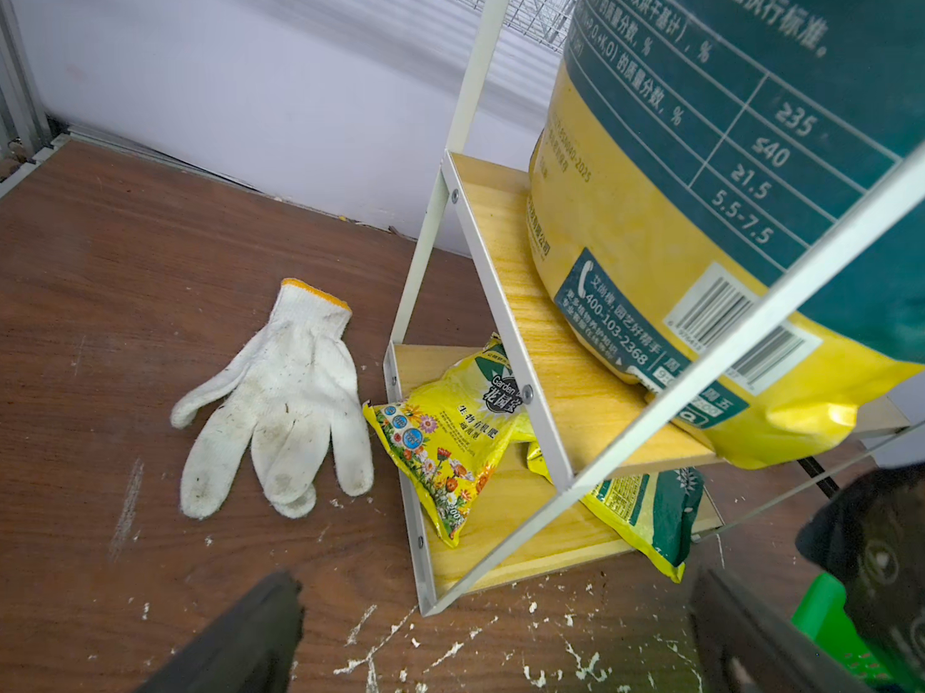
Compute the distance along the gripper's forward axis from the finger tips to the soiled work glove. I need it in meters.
Around 0.211 m to go.
